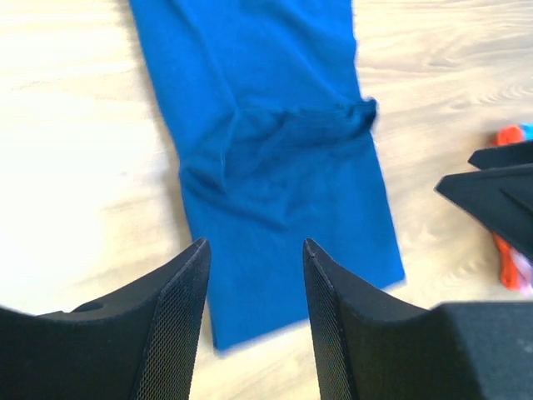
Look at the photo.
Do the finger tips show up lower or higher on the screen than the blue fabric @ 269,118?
Lower
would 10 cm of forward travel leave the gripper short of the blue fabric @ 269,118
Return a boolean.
True
